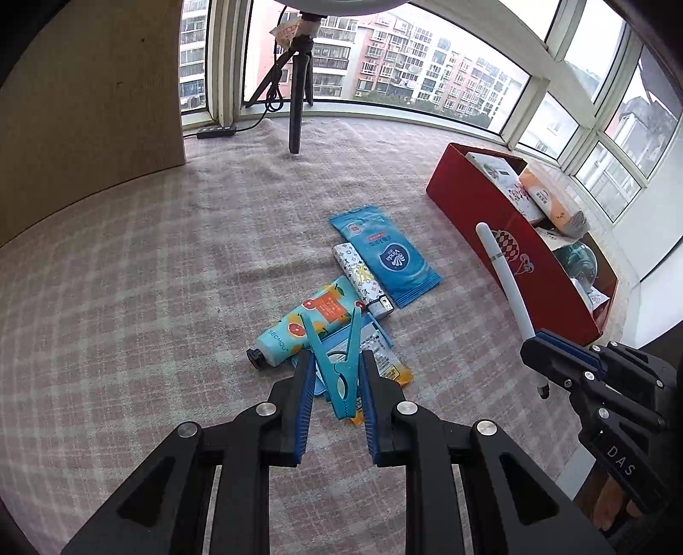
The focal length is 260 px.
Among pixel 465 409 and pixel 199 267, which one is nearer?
pixel 465 409

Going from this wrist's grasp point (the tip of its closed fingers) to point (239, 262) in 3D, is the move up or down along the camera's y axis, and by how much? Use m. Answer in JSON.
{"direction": "up", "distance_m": 0.060}

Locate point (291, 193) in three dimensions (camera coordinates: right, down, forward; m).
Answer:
(-0.056, -0.116, 0.300)

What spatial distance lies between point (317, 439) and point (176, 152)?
387mm

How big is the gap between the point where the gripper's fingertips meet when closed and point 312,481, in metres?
0.10

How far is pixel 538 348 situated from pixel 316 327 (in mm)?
157

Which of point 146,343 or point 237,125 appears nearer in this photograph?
point 146,343

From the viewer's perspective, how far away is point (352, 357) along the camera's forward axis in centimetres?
12.3

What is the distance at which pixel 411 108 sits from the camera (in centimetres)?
54.1

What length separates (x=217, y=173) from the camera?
30.0 cm

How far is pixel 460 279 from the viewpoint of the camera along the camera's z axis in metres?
0.28

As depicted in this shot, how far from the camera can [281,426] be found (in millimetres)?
76

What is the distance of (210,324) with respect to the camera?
19.7 centimetres

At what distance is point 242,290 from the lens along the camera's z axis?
22.0 centimetres

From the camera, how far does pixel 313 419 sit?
0.575 feet

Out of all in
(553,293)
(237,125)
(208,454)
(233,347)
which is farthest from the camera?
(237,125)

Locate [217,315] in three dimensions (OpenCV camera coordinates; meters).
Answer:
(-0.099, 0.022, 0.202)

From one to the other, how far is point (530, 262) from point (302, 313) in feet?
0.82

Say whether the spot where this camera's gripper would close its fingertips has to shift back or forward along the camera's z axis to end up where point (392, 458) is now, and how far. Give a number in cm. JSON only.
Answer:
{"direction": "back", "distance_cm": 6.4}

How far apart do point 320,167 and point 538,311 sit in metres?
0.34

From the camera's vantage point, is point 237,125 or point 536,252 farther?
point 237,125

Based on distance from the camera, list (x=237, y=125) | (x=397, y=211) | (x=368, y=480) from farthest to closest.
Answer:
(x=237, y=125) > (x=397, y=211) > (x=368, y=480)

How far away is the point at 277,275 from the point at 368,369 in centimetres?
15.3

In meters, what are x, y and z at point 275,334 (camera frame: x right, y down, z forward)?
(-0.044, 0.033, 0.184)

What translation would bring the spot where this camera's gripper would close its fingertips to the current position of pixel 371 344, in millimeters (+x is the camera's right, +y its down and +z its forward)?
(27, 10, 77)

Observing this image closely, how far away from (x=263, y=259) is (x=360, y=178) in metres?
0.19

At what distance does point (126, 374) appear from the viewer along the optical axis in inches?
6.15
